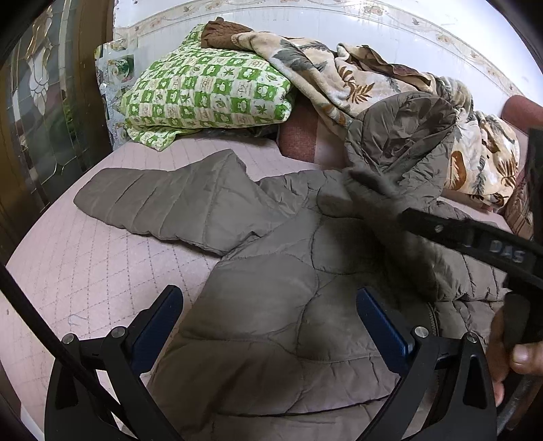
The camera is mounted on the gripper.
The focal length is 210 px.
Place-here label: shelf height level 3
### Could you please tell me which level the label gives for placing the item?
Level 3

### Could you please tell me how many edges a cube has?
A cube has twelve edges.

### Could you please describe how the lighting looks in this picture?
Bright and fairly even

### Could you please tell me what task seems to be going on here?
Handling or folding a jacket

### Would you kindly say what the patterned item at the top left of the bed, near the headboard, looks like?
A green and white pillow or cushion

### The rumpled leaf-print blanket at column 342, row 71 from the spot at column 207, row 92, distance (cm)? No need to be exact.
Around 33 cm.

